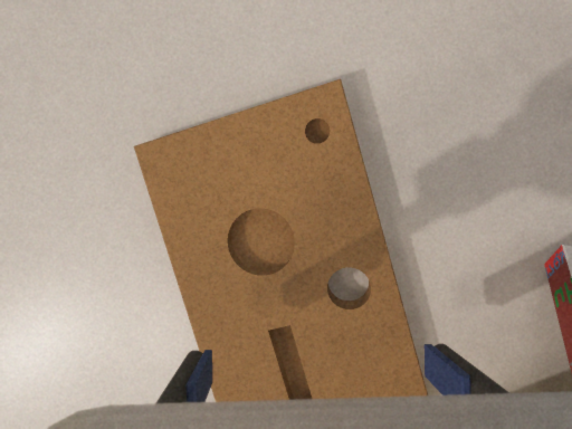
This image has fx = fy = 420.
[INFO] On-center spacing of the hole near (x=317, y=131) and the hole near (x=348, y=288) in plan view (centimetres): 5.7
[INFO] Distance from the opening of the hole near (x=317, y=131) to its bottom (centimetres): 0.5
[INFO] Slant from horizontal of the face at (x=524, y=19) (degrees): 0
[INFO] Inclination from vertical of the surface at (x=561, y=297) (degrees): 0
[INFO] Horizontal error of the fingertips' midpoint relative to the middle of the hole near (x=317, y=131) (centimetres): 7.3
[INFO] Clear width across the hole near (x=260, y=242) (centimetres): 2.5
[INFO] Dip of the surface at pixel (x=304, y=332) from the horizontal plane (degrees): 0
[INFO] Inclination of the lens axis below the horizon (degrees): 80
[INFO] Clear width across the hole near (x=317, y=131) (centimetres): 0.9
